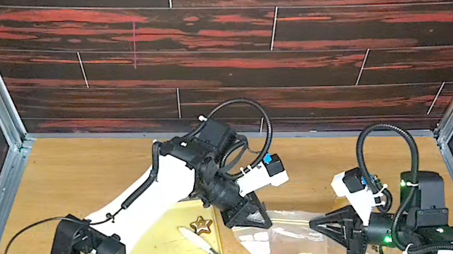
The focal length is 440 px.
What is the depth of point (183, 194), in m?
0.67
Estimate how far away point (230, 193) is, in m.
0.78
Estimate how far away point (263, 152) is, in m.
0.76
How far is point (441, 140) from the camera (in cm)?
124.3
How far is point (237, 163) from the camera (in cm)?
76.8
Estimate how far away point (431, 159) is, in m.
1.18
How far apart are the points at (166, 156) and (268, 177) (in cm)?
20.1
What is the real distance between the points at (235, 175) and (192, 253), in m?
0.28
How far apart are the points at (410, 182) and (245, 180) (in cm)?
26.7
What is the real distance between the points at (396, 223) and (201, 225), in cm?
45.0
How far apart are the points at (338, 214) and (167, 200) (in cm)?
32.3
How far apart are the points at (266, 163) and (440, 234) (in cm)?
29.1
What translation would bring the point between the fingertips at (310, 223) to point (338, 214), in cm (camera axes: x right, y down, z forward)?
3.9, -2.1, -4.2
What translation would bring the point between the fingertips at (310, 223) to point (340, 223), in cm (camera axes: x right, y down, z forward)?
4.0, -0.6, -5.6
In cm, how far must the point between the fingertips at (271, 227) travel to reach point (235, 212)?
10.4
